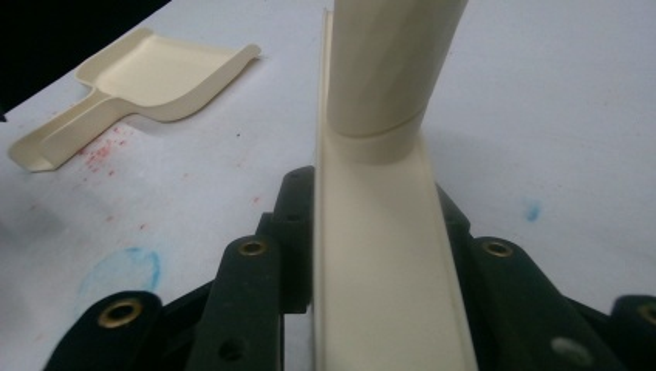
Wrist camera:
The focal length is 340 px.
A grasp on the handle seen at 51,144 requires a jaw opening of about 3.2 cm.
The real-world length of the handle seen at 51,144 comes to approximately 8.7 cm.
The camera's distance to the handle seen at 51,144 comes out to 25.0 cm.
